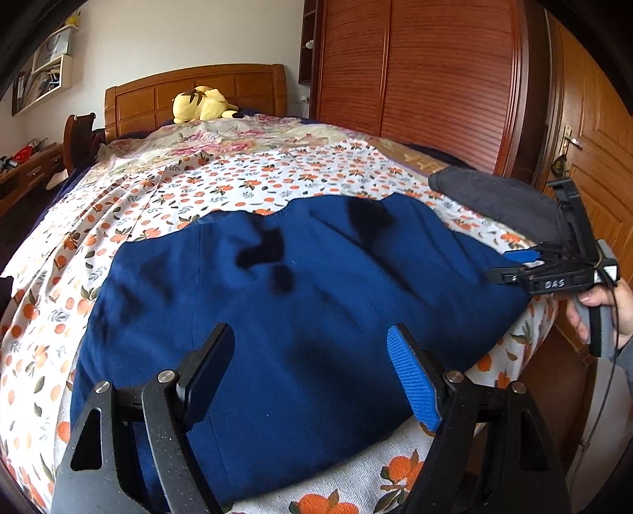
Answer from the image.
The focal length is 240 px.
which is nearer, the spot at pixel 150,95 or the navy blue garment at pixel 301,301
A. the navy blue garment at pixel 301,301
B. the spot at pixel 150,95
A.
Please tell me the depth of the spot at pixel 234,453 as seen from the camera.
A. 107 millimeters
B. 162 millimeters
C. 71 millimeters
A.
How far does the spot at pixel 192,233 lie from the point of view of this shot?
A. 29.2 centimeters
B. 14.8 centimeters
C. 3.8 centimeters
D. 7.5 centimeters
A.
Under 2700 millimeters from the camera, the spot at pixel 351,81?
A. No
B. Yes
B.
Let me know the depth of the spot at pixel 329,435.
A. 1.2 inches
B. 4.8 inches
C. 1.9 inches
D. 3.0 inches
B.
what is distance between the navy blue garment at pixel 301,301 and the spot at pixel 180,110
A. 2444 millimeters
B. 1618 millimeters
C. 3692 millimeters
B.
